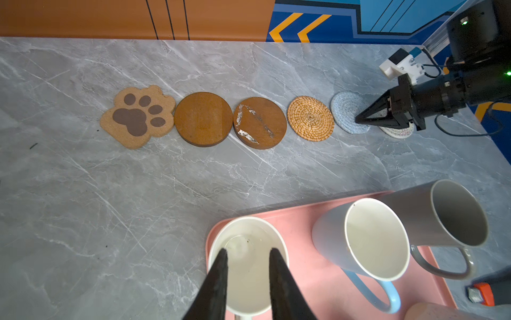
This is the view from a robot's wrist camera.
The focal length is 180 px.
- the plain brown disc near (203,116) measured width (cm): 11
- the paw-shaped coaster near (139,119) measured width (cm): 12
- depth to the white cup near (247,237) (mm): 271
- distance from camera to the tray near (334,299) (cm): 27
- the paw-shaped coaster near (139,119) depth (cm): 32
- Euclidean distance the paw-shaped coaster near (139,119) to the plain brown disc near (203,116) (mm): 111
